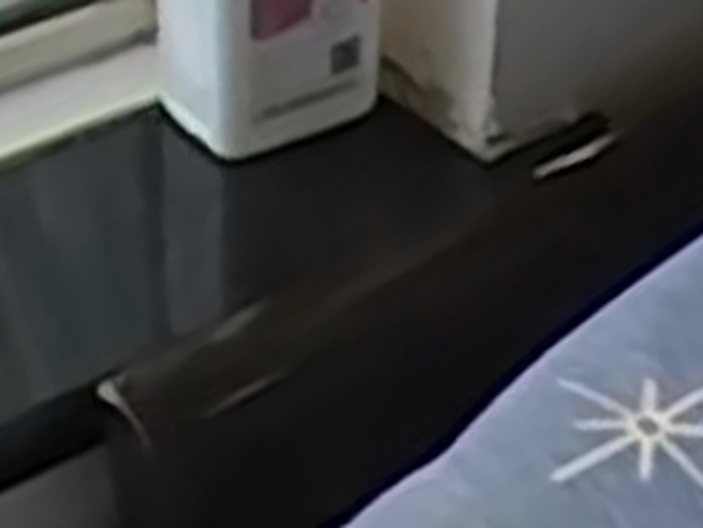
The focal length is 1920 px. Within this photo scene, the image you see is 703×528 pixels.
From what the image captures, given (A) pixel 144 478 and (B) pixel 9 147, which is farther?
(B) pixel 9 147

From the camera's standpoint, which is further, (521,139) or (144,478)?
(521,139)

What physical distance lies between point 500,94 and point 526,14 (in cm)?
3.8

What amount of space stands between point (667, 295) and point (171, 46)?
0.297 m

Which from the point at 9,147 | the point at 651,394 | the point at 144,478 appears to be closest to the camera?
the point at 651,394

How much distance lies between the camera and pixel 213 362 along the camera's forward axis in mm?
674

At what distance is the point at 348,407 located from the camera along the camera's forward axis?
0.698 metres

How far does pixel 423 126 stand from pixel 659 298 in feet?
0.926

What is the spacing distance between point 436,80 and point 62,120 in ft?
0.512

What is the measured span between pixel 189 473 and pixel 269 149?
16.3 centimetres

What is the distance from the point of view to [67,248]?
0.768 metres

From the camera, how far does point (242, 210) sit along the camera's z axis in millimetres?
773

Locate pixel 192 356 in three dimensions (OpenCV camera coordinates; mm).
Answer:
(-56, 32, 674)

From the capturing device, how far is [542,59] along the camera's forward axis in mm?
762

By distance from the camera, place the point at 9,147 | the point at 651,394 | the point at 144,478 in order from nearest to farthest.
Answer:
the point at 651,394, the point at 144,478, the point at 9,147

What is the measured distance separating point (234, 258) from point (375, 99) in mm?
94

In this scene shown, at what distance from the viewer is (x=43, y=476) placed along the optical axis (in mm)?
678

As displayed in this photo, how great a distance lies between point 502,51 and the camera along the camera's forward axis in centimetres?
74.8

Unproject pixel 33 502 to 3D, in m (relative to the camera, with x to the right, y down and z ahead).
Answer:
(-0.113, 0.085, 0.687)

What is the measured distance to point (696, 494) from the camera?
1.570 ft

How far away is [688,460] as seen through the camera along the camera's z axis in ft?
1.594

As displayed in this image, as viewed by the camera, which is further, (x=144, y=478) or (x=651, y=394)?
(x=144, y=478)

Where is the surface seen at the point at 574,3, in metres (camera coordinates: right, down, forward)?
(0.087, -0.101, 0.749)
